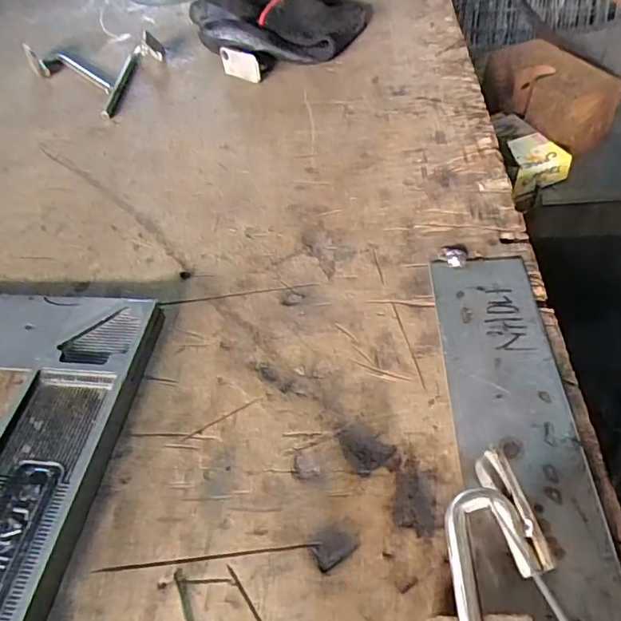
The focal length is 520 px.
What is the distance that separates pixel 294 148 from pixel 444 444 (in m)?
0.22

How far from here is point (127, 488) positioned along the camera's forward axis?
202 mm

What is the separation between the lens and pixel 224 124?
36.2 cm

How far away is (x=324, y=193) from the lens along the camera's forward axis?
0.30m

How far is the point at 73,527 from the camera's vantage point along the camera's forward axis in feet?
0.61

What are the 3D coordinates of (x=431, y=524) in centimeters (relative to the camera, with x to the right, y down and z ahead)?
(4.2, 7.5, 18.3)

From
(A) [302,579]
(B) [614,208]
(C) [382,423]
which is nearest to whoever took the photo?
(A) [302,579]

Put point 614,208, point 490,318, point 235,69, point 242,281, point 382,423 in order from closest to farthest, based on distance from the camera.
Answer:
point 382,423 → point 490,318 → point 242,281 → point 235,69 → point 614,208

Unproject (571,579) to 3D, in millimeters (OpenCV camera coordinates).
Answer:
(83, 85, 166)

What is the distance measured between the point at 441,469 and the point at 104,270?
19.9 centimetres

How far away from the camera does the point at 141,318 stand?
239 mm

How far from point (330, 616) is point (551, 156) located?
405mm

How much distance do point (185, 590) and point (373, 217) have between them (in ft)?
0.65

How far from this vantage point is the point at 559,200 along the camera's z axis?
445 mm

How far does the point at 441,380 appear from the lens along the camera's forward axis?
219 millimetres

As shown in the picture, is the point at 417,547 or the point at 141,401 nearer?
the point at 417,547

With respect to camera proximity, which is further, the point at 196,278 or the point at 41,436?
the point at 196,278

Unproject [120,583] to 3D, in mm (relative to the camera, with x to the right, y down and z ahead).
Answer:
(-65, 94, 180)

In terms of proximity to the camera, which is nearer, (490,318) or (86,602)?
(86,602)

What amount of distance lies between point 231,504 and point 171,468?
3.0 cm

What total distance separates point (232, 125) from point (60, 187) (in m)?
0.12

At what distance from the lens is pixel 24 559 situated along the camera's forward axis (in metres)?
0.18

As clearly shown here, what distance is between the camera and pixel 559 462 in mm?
190
